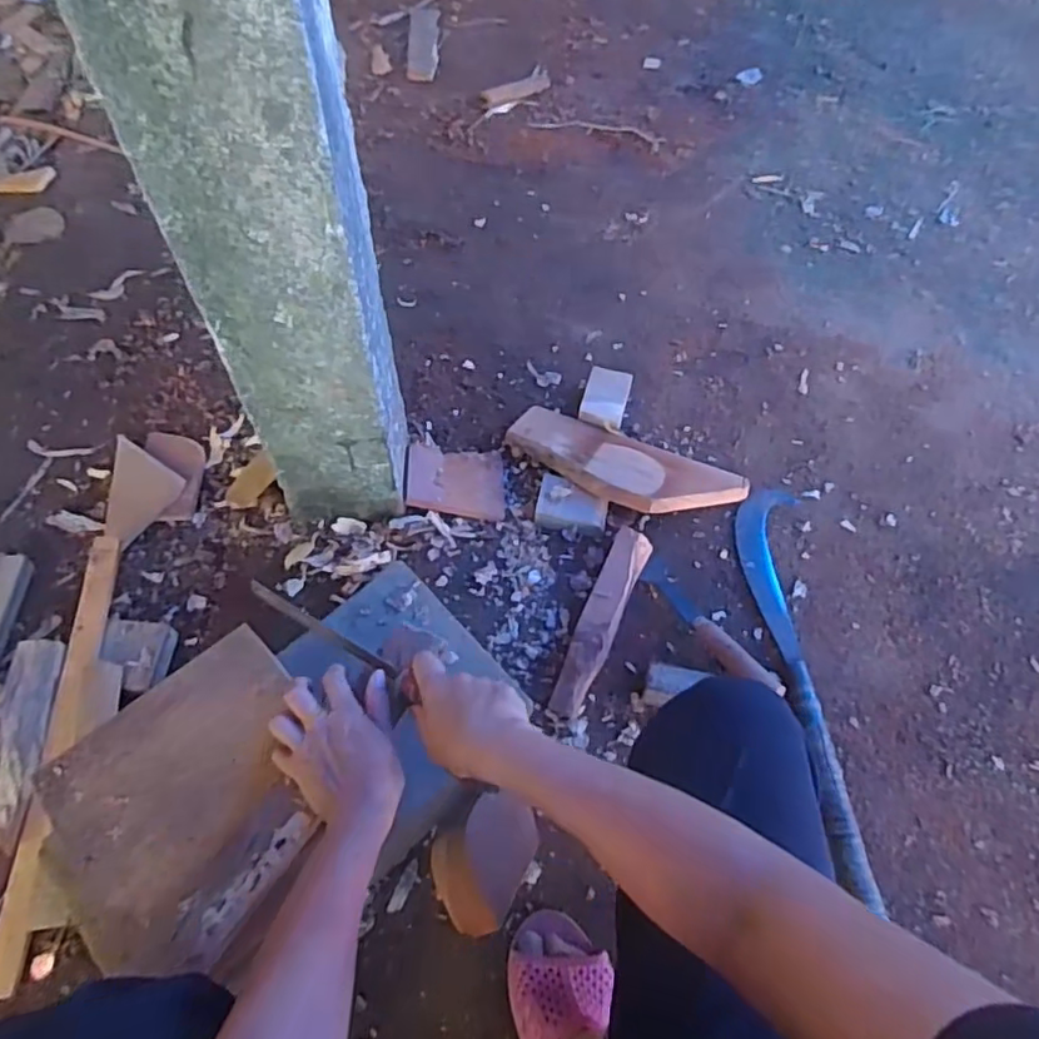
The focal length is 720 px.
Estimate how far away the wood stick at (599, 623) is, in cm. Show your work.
Edges: (638, 532), (558, 718)
Real span ≈ 26.4 cm
Span in the image = sqrt((638 - 558)^2 + (718 - 532)^2) = 202 px
Depth = focal length * real span / span in the image = 720 * 26.4 / 202 = 94.1 cm
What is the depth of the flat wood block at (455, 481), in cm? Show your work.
Edges: (406, 481), (504, 481)
Real span ≈ 14.0 cm
Span in the image = 504 - 406 = 98 px
Depth = focal length * real span / span in the image = 720 * 14.0 / 98 = 102.9 cm
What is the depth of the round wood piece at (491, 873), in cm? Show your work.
Edges: (517, 799), (457, 931)
Real span ≈ 15.4 cm
Span in the image = sqrt((517 - 457)^2 + (931 - 799)^2) = 145 px
Depth = focal length * real span / span in the image = 720 * 15.4 / 145 = 76.5 cm
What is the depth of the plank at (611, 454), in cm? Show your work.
Edges: (513, 423), (738, 503)
Real span ≈ 34.8 cm
Span in the image = sqrt((738 - 513)^2 + (503 - 423)^2) = 239 px
Depth = focal length * real span / span in the image = 720 * 34.8 / 239 = 104.8 cm
